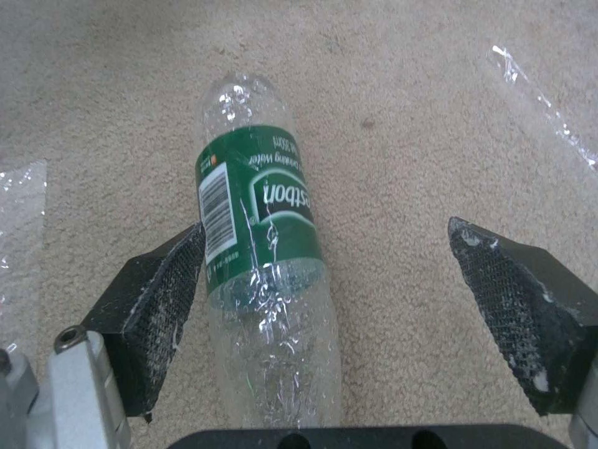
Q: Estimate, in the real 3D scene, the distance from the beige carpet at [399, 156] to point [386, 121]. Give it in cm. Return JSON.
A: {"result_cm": 3.0}
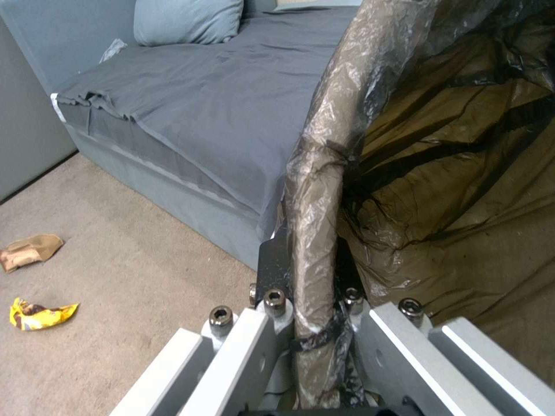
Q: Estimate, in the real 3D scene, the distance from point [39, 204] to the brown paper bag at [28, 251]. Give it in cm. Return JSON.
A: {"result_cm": 31.3}
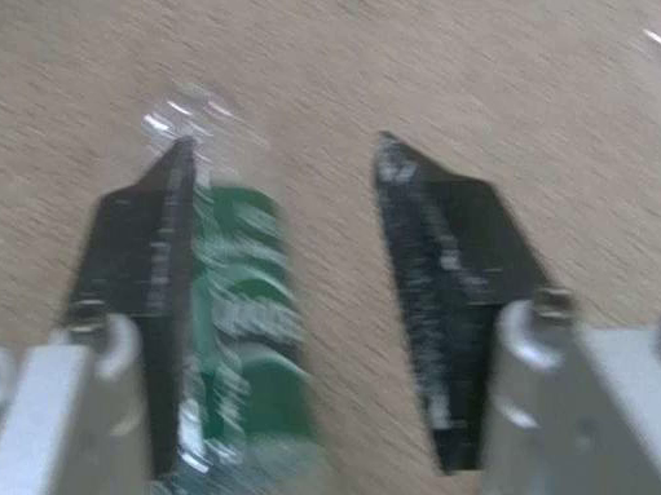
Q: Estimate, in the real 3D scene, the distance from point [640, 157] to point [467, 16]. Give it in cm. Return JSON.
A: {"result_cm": 9.7}
